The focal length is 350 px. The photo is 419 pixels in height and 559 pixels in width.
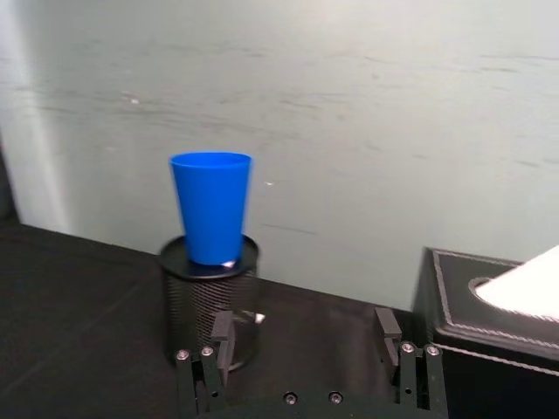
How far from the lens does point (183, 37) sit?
2.146ft

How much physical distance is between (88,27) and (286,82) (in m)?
0.464

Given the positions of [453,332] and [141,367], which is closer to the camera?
[453,332]

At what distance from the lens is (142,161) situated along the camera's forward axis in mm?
787

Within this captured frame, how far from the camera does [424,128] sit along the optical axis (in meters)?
0.554

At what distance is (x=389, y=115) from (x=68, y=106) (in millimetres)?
736

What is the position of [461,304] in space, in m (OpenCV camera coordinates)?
(0.129, 0.067, 0.241)

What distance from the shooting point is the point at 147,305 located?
0.376 meters

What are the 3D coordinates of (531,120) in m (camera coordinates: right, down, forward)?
(0.370, -0.131, 0.499)

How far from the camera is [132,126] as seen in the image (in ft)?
2.512

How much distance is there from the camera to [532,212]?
0.536 m

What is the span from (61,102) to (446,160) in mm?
857

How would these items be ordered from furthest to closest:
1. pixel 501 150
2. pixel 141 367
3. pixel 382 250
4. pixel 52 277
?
pixel 382 250 → pixel 501 150 → pixel 52 277 → pixel 141 367

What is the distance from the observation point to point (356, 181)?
62.2 cm

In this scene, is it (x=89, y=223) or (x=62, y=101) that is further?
(x=89, y=223)

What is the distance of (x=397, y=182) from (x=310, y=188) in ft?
0.521

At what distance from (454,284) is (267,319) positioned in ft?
0.610

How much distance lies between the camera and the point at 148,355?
30.8cm

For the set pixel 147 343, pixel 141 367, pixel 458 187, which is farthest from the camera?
pixel 458 187

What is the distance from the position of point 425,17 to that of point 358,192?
291 mm

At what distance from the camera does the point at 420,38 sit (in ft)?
1.693

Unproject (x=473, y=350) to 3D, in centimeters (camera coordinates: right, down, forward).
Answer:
(11.8, 8.5, 20.7)

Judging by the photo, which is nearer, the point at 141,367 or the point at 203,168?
the point at 203,168
